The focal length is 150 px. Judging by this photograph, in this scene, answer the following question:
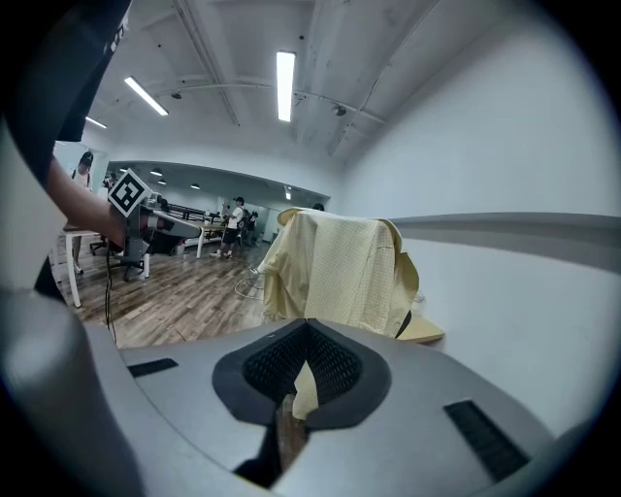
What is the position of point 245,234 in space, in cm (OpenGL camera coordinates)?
(-228.8, 47.4, -503.3)

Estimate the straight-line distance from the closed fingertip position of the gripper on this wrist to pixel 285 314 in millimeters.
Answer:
509

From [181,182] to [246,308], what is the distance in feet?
18.29

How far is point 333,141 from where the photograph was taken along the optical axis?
2.85 meters

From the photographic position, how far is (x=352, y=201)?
2.53m

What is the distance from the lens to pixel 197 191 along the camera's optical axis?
434.3 centimetres

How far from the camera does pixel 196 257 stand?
2.98 metres

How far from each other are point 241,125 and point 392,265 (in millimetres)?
4436

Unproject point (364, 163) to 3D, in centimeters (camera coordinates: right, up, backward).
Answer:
(93.7, 144.3, -224.2)

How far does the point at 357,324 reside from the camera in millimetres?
278

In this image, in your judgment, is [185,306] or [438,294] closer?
[438,294]

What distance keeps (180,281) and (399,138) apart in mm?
3561

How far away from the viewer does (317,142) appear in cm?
308.9

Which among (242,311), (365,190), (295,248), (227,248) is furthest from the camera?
(227,248)

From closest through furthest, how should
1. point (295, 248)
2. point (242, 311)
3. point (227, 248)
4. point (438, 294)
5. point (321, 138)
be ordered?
1. point (295, 248)
2. point (438, 294)
3. point (242, 311)
4. point (321, 138)
5. point (227, 248)

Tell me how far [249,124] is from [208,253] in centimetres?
350.2

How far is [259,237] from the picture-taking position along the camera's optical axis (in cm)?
518.1

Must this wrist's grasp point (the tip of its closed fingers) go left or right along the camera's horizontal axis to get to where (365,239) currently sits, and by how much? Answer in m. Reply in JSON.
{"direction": "right", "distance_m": 0.123}

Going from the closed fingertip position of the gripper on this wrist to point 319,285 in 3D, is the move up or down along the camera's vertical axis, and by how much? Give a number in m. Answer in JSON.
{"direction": "down", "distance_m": 0.035}

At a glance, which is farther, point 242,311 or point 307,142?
point 307,142

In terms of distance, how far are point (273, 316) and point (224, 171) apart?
3772mm

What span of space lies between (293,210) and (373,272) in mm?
282

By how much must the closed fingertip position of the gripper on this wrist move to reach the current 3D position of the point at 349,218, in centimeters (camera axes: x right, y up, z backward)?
(9.7, 11.8, -21.4)

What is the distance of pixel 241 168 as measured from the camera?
303.8 cm

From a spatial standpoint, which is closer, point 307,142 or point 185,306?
point 185,306

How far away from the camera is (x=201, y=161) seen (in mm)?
2844

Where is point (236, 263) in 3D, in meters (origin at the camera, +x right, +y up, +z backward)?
(-1.855, -0.403, -3.485)
